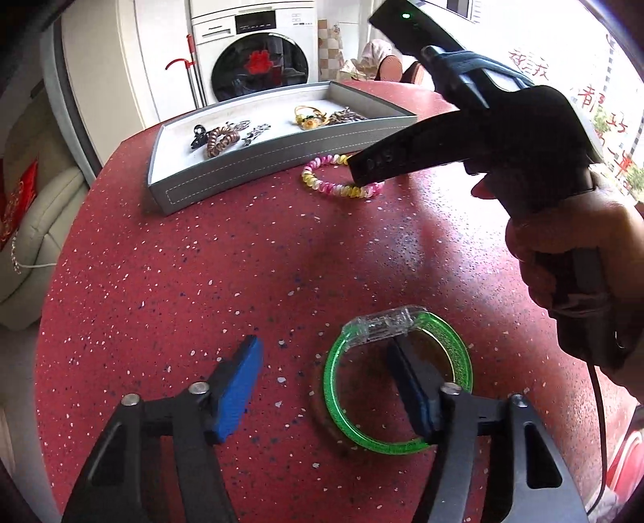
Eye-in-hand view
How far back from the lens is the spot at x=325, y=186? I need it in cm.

19.2 centimetres

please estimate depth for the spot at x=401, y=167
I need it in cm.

10.2 centimetres

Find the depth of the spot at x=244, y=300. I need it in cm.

14.1 centimetres

